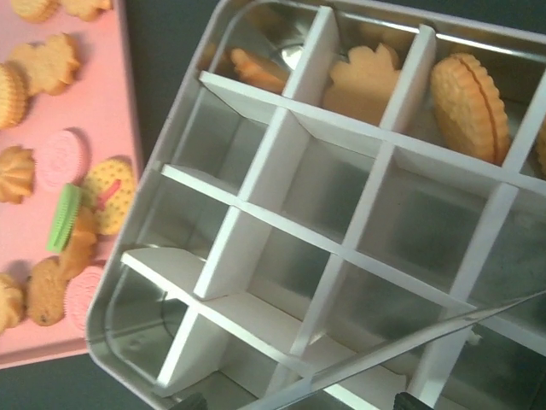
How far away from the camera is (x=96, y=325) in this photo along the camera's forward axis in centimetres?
17.0

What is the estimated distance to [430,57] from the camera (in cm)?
14.0

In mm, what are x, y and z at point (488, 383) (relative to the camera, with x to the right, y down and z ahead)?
(91, 75, 149)

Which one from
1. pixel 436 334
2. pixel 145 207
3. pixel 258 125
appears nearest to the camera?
pixel 436 334

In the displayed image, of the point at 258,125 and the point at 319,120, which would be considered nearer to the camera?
the point at 319,120

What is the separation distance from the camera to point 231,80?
162 millimetres

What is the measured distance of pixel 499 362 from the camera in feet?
0.485

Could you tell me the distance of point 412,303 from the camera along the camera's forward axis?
16.2 centimetres

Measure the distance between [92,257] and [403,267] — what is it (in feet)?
0.622

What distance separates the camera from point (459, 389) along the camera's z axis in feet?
0.502

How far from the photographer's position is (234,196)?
15.4 centimetres

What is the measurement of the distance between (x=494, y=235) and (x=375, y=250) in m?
0.063

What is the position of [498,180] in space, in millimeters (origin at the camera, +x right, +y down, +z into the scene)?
(75, -8, 117)

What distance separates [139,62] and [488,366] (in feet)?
0.865

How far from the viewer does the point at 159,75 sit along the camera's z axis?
0.243m

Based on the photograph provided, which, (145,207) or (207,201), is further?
(207,201)

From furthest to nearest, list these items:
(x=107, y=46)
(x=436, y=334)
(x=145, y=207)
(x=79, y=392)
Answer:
1. (x=107, y=46)
2. (x=79, y=392)
3. (x=145, y=207)
4. (x=436, y=334)

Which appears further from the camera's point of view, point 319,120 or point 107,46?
point 107,46

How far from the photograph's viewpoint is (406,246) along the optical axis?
16.7cm

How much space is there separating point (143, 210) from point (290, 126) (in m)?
0.077

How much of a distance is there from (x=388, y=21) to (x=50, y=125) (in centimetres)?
24.5

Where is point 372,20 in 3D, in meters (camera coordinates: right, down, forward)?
(0.040, -0.075, 0.146)

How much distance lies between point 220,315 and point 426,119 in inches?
4.89
